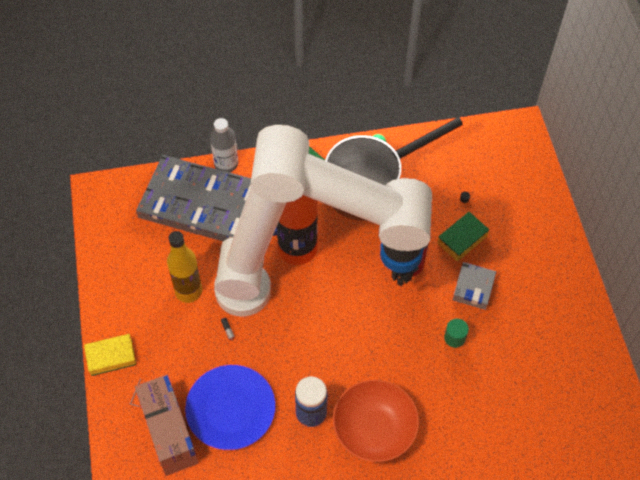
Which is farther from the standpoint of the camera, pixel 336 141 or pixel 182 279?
pixel 336 141

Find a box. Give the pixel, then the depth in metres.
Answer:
(474, 285), 2.162 metres

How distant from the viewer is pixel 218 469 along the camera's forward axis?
1987 millimetres

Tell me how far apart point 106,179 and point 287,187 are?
759 mm

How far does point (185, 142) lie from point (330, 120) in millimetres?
486

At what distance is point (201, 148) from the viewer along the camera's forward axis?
3.290 m

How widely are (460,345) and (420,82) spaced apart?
1.523 metres

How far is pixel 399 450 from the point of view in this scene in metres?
1.978

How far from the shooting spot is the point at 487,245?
2245mm

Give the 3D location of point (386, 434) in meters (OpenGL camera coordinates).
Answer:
(0.134, -0.392, -2.020)

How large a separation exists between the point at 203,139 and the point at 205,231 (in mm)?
1128

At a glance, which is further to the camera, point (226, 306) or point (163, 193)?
point (163, 193)

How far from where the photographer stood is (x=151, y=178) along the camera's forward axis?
2291 millimetres

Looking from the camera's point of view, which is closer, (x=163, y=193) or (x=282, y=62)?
(x=163, y=193)

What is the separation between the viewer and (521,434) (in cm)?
202.6

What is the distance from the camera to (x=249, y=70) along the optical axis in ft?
11.332

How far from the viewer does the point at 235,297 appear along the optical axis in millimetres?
2097

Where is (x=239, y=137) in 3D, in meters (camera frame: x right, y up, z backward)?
(-0.266, 0.338, -3.312)
